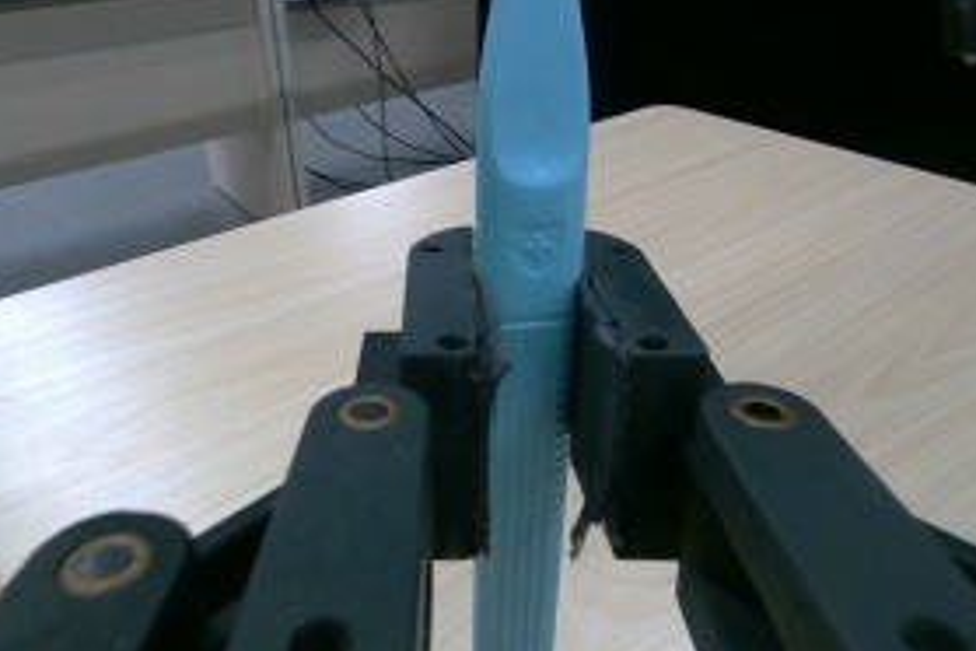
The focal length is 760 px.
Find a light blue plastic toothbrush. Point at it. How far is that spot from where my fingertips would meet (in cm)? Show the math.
Where the fingertips would meet: pixel (523, 288), depth ≈ 11.4 cm
Light blue plastic toothbrush: pixel (533, 64), depth ≈ 6.9 cm
Ahead = object depth − fingertip depth = 6.9 − 11.4 = -4.5 cm
Right of the fingertips ≈ -0.3 cm
Down from the fingertips ≈ -2.3 cm
Total distance = √(ahead² + right² + down²) = √((-4.5)² + (-0.3)² + (-2.3)²) = 5.1 cm
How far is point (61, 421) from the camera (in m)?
0.333
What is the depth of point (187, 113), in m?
1.565
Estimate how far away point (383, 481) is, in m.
0.062
